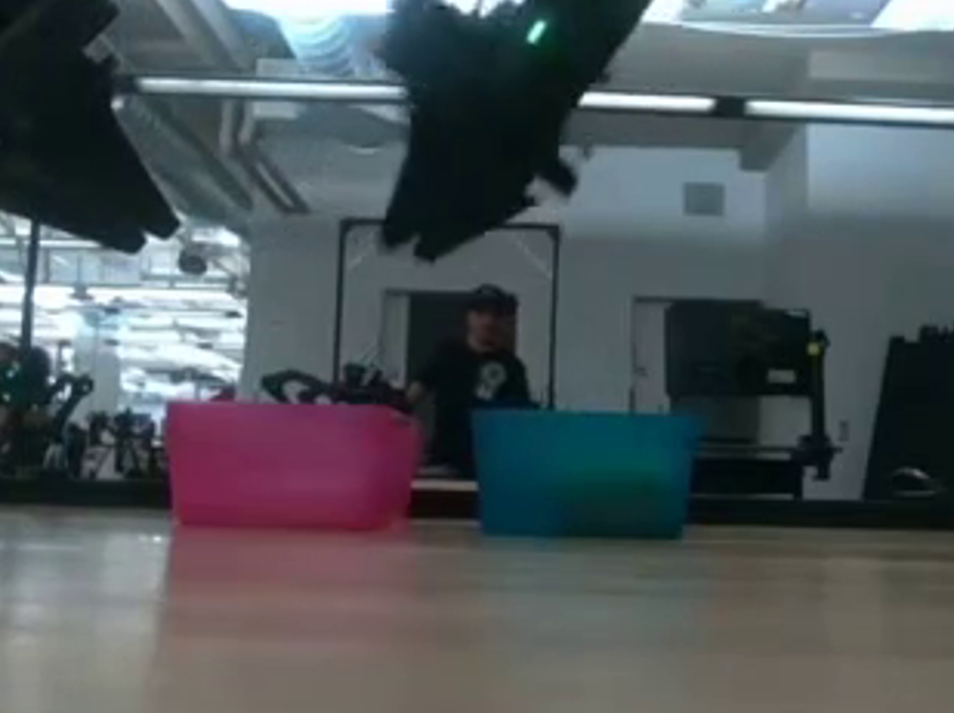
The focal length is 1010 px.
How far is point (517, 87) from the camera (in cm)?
51.6
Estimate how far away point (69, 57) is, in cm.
35.9
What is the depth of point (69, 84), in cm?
39.4
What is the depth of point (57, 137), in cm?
41.0
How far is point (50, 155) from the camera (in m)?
0.402
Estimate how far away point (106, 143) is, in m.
0.422
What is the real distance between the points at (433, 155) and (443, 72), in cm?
6.8
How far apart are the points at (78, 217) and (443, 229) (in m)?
0.194
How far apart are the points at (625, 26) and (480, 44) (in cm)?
7.6
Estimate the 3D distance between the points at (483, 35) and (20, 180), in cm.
23.4
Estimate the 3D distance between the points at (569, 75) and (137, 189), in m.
0.221
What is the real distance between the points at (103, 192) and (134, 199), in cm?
1.4
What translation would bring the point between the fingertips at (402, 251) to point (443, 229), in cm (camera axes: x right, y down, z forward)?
2.1, -1.5, 1.8
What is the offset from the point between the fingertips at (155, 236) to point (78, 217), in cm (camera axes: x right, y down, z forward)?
-3.6, -0.9, 0.1
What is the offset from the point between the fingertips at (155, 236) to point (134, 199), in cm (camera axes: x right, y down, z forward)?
0.4, -1.1, -3.6
